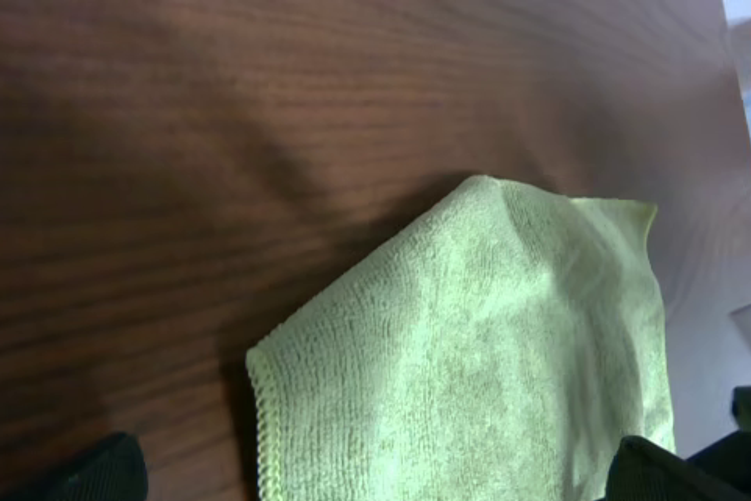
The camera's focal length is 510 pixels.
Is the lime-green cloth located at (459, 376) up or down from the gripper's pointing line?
down

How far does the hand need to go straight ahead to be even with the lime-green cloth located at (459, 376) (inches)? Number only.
3.1

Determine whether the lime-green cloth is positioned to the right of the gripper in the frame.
Yes.

